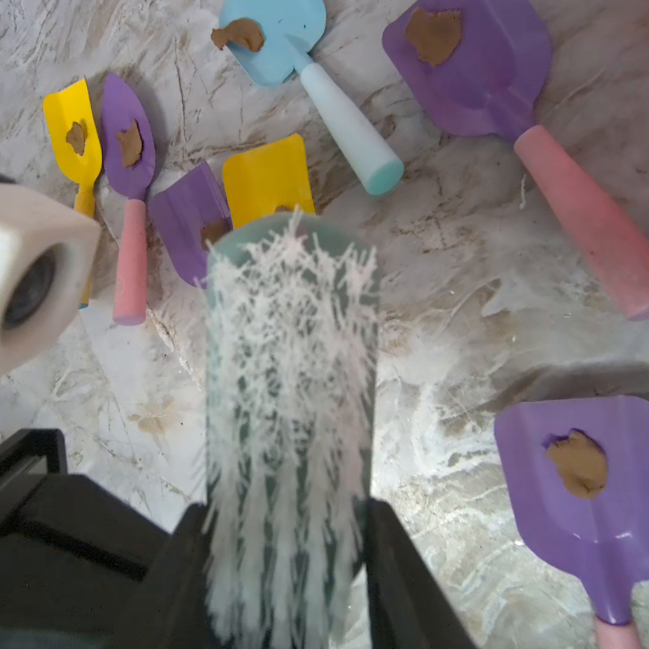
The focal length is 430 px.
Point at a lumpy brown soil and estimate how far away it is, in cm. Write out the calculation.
Location: (577, 463)
Edges: (562, 477), (603, 451)
Apparent size = √((603 − 562)² + (477 − 451)²) = 49 px
Real size ≈ 2.2 cm
Distance from the camera = focal length × real size ÷ apparent size = 430 × 2.2 ÷ 49 = 19.3 cm
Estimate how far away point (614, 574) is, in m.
0.208
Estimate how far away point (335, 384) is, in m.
0.087
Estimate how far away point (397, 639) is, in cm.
7.0
